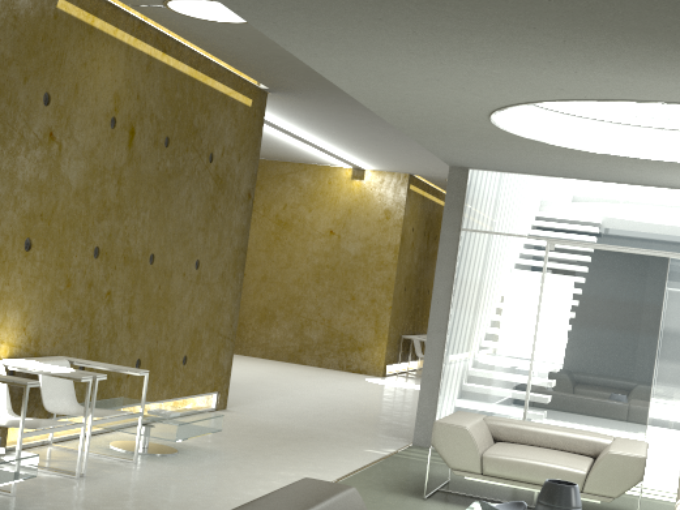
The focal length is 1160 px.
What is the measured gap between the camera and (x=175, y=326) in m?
10.4

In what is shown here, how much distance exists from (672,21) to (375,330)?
46.1 ft

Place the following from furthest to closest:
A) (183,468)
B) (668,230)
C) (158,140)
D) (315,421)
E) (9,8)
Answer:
(315,421)
(668,230)
(158,140)
(183,468)
(9,8)

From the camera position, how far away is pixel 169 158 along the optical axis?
32.3 ft

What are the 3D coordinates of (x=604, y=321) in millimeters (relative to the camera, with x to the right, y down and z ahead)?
(2415, 610, 10666)

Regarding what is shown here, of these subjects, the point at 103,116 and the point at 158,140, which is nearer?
the point at 103,116

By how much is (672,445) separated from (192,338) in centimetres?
447

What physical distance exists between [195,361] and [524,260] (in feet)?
10.6

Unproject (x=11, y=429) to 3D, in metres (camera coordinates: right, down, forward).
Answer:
(-2.29, 1.22, 7.95)

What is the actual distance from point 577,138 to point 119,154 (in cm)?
349

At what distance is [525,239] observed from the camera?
1094 centimetres

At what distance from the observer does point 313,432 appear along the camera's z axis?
1104cm

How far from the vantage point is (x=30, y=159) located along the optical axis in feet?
25.4

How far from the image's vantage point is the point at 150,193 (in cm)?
958

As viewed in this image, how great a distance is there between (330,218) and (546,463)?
11.1 meters

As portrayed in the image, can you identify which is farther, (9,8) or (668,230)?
(668,230)

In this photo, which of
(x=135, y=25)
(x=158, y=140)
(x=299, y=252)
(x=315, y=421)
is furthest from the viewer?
(x=299, y=252)

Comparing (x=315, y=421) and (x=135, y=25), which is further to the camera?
(x=315, y=421)

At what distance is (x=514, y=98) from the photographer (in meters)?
6.99

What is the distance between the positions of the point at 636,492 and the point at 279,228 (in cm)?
1008

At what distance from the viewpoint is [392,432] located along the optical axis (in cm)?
1184

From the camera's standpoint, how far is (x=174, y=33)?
9.42 meters

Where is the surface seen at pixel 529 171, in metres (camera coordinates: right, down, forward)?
(1.74, -0.77, 10.78)
